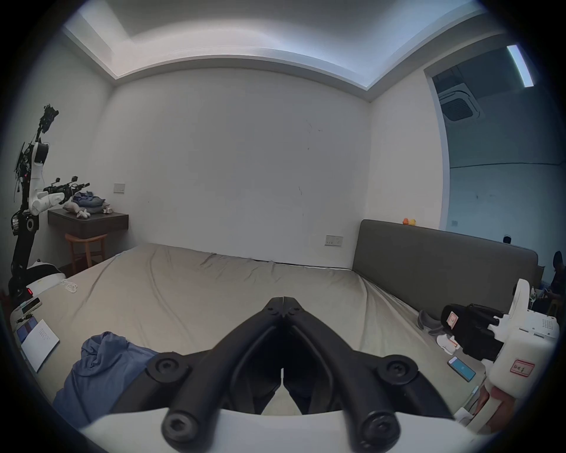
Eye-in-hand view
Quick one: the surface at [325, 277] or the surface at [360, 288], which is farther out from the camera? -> The surface at [325, 277]
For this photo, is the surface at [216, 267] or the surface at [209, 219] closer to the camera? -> The surface at [216, 267]
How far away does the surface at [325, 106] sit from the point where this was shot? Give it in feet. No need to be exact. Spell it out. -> Four feet
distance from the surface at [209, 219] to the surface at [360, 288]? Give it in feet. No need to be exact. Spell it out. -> Four feet
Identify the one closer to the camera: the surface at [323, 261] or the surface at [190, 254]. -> The surface at [190, 254]
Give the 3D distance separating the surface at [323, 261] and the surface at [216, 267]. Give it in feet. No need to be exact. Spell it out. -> Three feet
